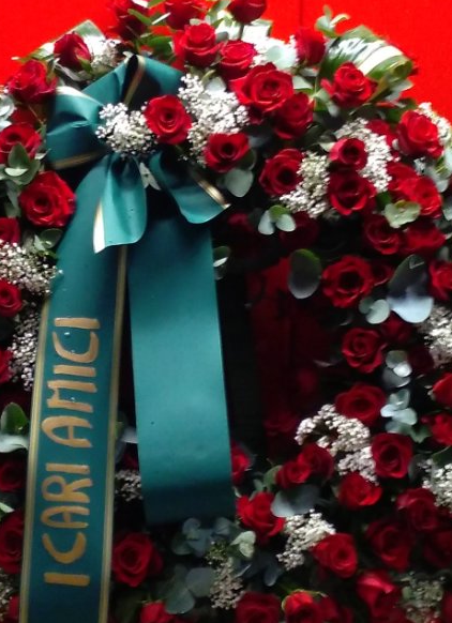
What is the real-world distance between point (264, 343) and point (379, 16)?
0.63m

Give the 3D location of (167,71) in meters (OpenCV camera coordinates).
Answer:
(-0.09, -0.35, 1.30)

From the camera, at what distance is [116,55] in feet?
4.43

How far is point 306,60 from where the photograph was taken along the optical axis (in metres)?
1.36

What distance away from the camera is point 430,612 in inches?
54.4

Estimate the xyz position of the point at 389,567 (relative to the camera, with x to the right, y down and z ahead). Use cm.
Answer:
(24, 37, 133)

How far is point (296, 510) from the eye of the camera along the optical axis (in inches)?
51.5

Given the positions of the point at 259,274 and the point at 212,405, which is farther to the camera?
the point at 259,274

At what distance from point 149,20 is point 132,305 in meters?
0.43

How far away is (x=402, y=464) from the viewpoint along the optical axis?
129 cm

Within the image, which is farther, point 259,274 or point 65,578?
point 259,274

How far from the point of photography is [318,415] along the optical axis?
4.39 feet

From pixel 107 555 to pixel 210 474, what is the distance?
0.64 ft

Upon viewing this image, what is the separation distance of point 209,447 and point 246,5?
2.13 ft

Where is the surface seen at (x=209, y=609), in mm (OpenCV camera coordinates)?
(-24, 433, 1312)

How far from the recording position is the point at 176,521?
131 cm

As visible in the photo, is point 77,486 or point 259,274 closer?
point 77,486

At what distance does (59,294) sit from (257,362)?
41 cm

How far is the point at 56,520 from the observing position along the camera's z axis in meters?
1.26

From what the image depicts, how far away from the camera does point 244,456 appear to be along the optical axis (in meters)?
1.36

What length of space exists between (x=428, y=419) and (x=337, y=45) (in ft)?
1.91
